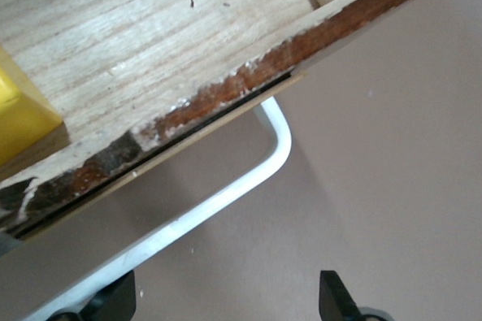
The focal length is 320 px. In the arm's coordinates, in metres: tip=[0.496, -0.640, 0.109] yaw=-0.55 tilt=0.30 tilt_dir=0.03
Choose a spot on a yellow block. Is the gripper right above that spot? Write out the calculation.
Yellow block: pixel (16, 114)
Going straight down, the gripper lands at: (197, 257)
Error right in the picture ≈ -0.078 m
Error up in the picture ≈ 0.080 m
Picture right, in the arm's axes = (cos(yaw), sin(yaw)) = (cos(-0.55), sin(-0.55)) = (0.853, -0.523)
Picture up, in the arm's axes = (-sin(yaw), cos(yaw)) = (0.523, 0.853)
Move = error right × picture right + error up × picture up = -0.078 × (0.853, -0.523) + 0.080 × (0.523, 0.853) = (-0.025, 0.109) m
Goal = tip + move = (0.496, -0.640) + (-0.025, 0.109) = (0.471, -0.531) m
Distance to move = √((-0.025)² + 0.109²) = 0.112 m
Lined up (within 0.02 m)? 0.112 ≥ 0.02, so no
